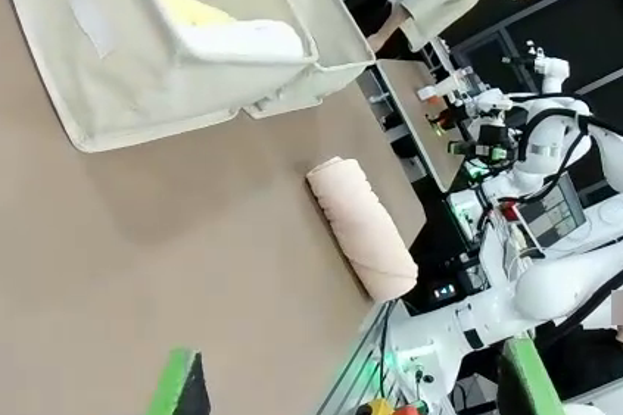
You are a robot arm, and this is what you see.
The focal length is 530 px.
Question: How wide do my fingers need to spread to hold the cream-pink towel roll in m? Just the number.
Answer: 0.08

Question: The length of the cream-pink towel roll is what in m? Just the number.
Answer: 0.21

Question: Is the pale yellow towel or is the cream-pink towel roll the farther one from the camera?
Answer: cream-pink towel roll

